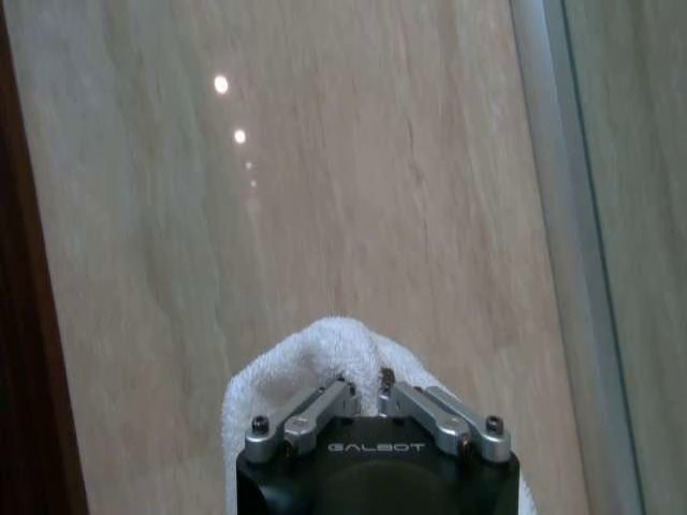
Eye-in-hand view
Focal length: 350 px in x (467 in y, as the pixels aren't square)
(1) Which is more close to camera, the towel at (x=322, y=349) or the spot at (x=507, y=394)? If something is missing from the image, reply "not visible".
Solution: The towel at (x=322, y=349)
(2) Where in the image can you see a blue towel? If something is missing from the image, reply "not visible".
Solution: not visible
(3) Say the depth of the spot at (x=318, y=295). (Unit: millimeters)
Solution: ~329 millimeters
